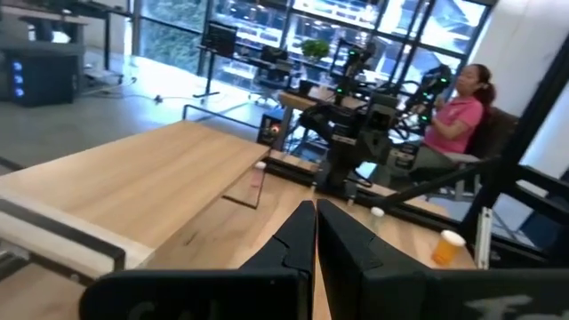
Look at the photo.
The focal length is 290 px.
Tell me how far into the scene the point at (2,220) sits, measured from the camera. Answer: 0.25 m
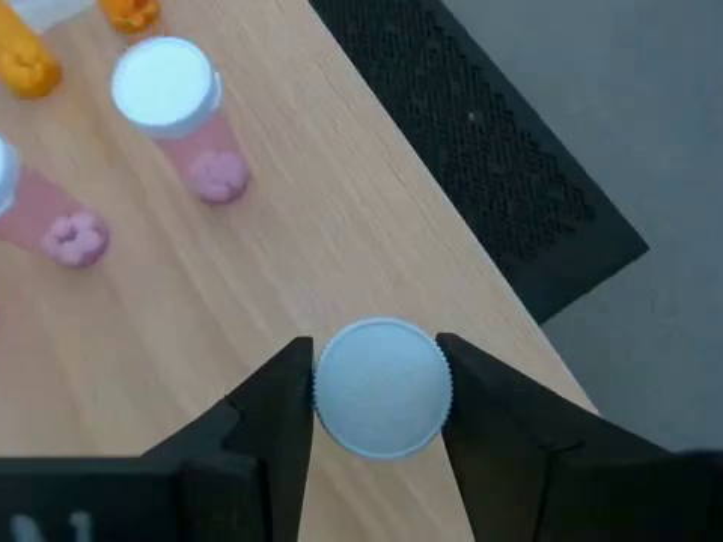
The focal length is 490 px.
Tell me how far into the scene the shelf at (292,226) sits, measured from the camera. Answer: 0.18 m
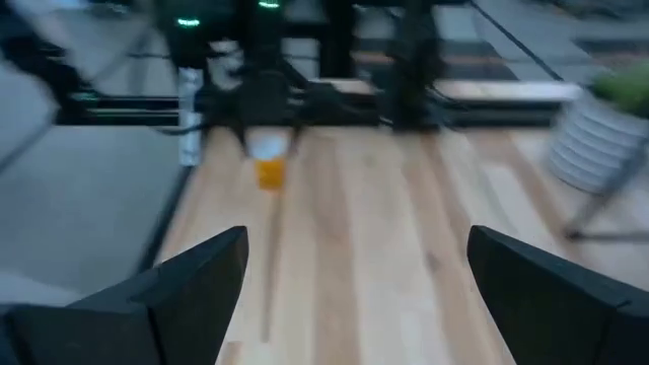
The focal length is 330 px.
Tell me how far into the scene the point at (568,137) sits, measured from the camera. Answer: 0.48 m
